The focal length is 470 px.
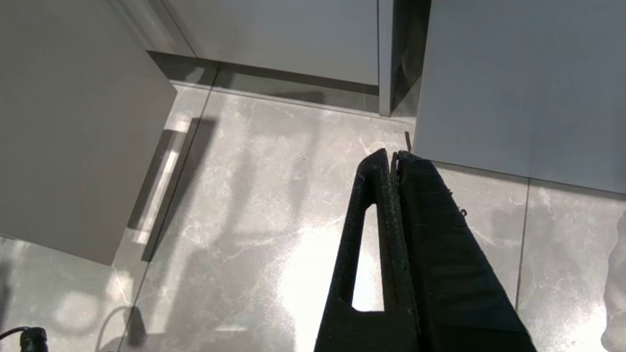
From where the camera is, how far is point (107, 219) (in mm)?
714

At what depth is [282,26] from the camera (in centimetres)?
66.1

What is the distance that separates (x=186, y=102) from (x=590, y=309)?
0.775 metres

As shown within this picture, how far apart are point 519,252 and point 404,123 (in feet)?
0.958

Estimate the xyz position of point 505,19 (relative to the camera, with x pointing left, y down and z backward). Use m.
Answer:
(-0.184, -0.150, -0.430)

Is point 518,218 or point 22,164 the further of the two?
point 518,218

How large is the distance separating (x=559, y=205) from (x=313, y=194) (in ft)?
1.346

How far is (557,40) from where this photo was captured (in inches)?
17.08

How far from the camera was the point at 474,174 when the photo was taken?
0.761 meters

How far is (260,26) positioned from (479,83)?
0.323 meters

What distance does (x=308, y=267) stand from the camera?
2.485 ft

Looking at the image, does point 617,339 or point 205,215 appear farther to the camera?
point 205,215

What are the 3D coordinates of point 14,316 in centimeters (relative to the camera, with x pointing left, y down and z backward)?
(49.1, 23.2, -80.1)

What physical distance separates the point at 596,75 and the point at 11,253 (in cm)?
92.6

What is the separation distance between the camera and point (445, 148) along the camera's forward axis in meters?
0.703

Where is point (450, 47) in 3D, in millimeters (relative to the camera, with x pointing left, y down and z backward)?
(-147, -138, -489)

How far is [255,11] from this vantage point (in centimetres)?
65.0

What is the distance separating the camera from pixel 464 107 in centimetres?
58.7

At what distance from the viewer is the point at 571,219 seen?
71.5cm

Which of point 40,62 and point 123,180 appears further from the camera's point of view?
point 123,180

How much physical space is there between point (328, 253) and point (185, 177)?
287mm
